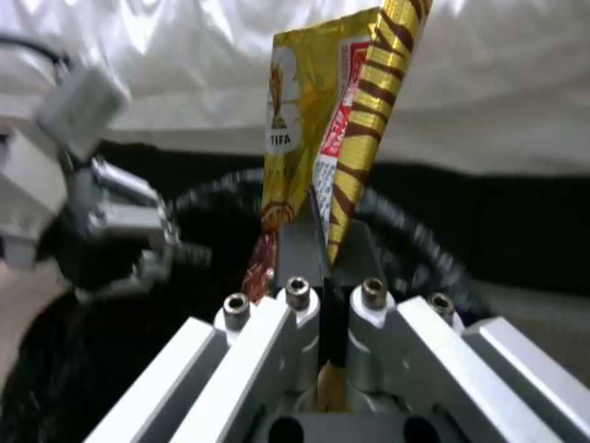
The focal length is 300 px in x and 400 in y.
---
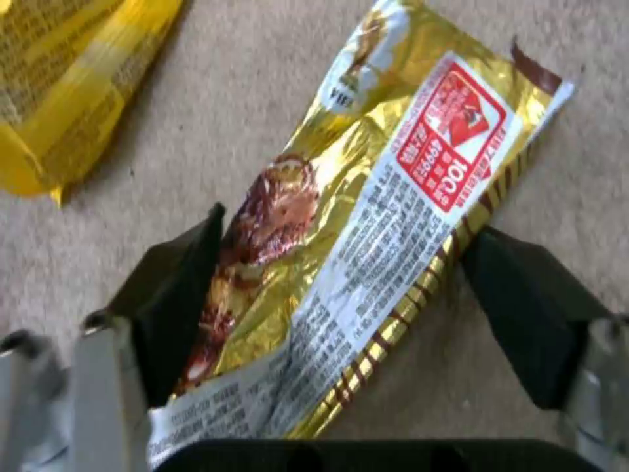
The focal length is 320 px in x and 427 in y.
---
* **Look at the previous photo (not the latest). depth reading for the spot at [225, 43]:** 37.0 cm
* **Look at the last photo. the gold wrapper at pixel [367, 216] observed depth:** 10.8 cm
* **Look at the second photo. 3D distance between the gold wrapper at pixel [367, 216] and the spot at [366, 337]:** 3.0 cm
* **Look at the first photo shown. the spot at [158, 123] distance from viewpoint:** 43.1 cm
